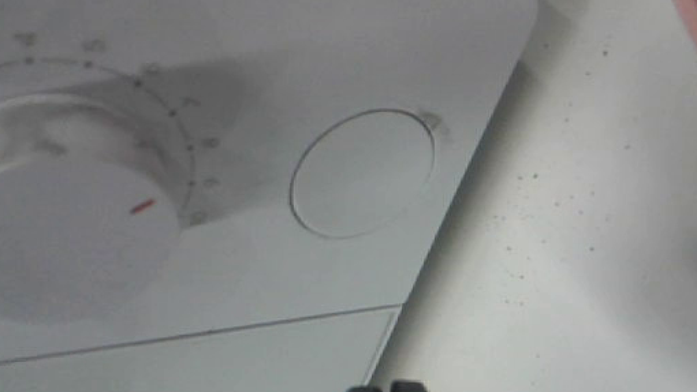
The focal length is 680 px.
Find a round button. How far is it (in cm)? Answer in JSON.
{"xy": [58, 213], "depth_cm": 10.0}
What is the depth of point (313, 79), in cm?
12.1
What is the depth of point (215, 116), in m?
0.117
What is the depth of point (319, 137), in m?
0.130
